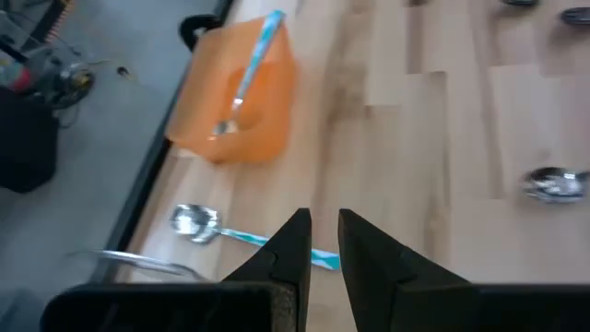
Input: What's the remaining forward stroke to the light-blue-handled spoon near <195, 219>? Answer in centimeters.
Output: 19.6 centimeters
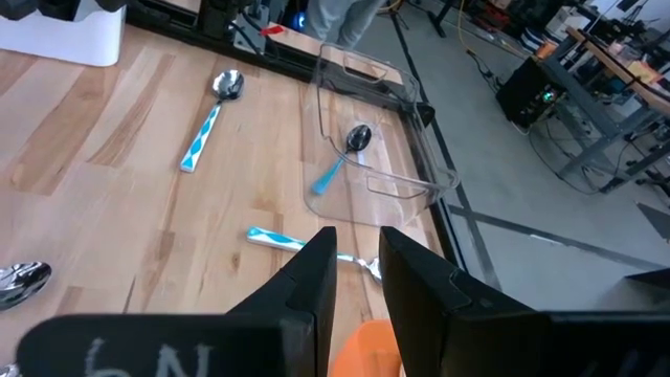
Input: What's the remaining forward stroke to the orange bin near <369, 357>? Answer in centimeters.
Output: 15.4 centimeters
